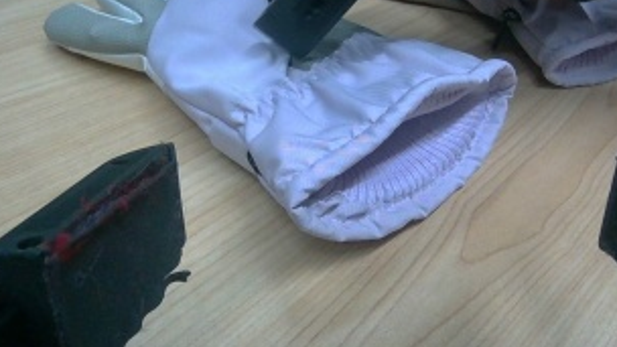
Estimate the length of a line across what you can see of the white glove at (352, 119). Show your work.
Real size ≈ 15.3 cm
Edges: (158, 19), (465, 177)
Size in pixels = sqrt((465 - 158)^2 + (177 - 19)^2) = 345 px
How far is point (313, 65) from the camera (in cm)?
18.3
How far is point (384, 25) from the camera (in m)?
0.281
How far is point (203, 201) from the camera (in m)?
0.167
